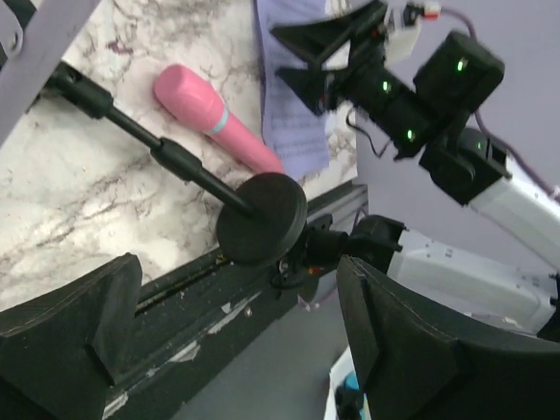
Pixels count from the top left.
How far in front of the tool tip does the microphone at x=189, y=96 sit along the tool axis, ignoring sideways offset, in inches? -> 8.4
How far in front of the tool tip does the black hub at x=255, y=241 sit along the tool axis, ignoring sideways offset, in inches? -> 5.7
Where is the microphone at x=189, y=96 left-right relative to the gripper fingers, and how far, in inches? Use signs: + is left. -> 2.0
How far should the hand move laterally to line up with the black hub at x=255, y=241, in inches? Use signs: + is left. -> -0.3
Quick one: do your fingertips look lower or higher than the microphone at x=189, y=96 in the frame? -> lower
